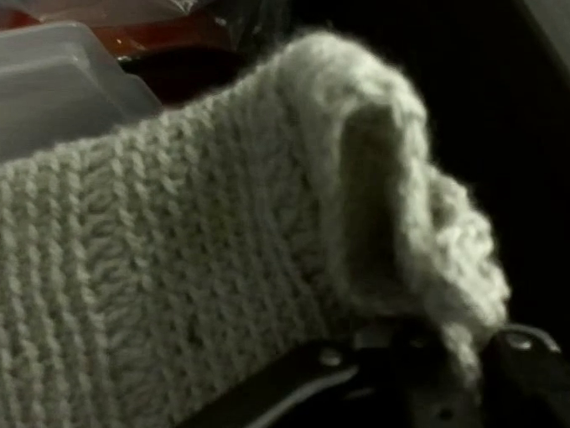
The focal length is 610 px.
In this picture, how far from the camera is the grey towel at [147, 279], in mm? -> 150 millimeters
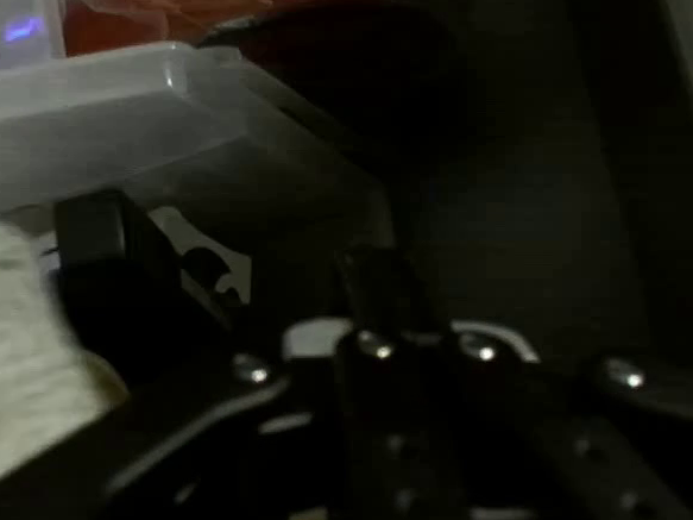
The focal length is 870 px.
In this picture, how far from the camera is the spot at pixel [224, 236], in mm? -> 399 millimeters
